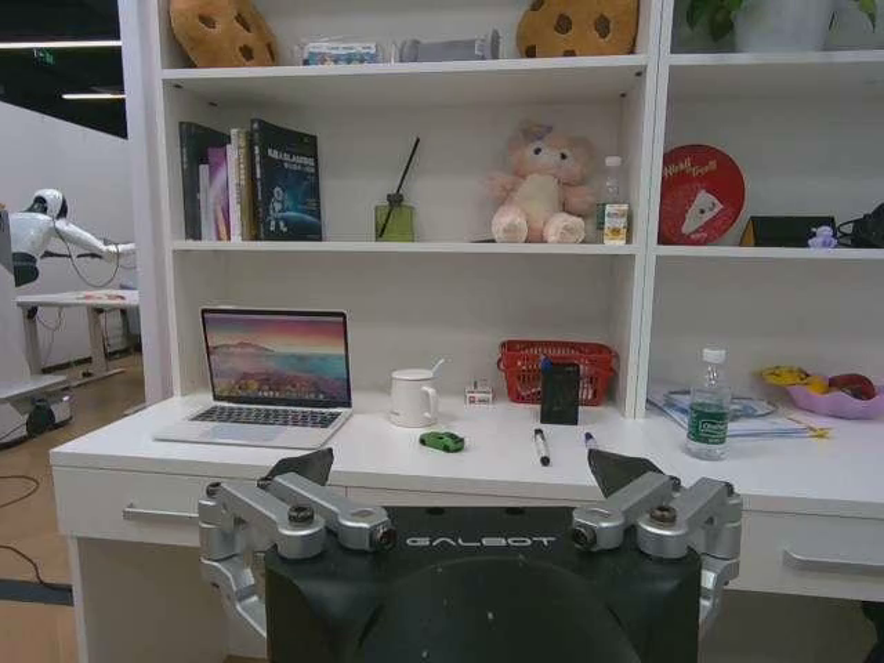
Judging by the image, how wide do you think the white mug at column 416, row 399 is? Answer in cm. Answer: Approximately 8.9 cm
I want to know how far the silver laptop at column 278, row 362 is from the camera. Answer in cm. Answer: Approximately 107.9 cm
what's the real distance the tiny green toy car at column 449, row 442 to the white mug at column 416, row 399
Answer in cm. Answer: Approximately 14.4 cm
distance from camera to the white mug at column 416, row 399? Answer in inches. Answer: Approximately 39.7 in
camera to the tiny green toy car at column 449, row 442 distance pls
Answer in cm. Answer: Approximately 88.8 cm
